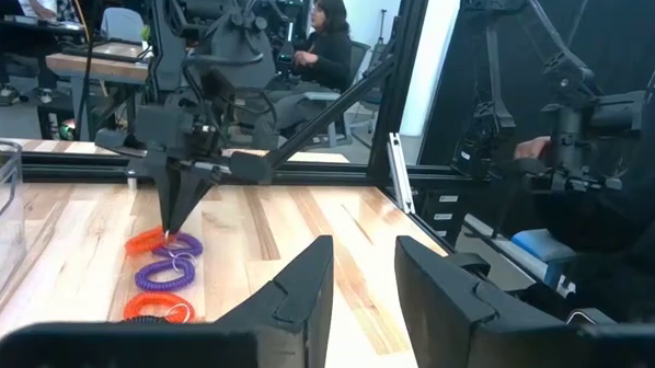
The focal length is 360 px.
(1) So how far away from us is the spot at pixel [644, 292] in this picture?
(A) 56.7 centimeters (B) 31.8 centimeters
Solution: A
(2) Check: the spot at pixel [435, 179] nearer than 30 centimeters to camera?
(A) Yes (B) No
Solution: B
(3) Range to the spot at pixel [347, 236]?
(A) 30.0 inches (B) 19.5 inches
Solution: B
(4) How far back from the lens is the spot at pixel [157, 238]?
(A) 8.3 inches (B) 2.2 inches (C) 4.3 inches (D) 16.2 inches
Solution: D
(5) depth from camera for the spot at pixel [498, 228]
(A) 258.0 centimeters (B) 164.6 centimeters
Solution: A
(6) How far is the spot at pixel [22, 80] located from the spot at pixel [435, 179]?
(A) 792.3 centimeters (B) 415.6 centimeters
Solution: B
